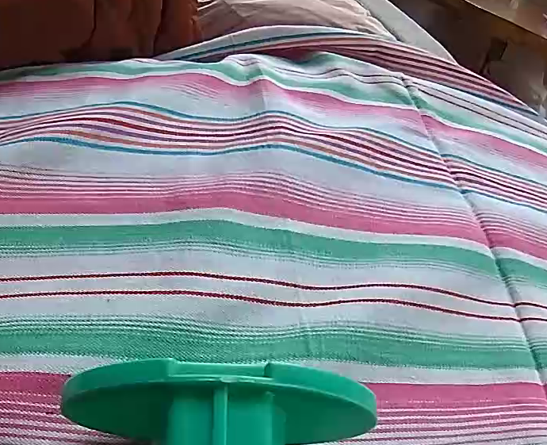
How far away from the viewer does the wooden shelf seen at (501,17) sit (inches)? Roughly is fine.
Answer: ~24 in
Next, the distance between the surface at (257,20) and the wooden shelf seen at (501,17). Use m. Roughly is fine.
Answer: ~0.44 m
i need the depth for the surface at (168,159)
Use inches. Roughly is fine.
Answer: ~8 in
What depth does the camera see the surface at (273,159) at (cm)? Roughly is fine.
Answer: ~21 cm
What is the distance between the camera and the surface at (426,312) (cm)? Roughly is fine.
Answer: ~17 cm
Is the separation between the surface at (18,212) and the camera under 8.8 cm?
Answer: Nope
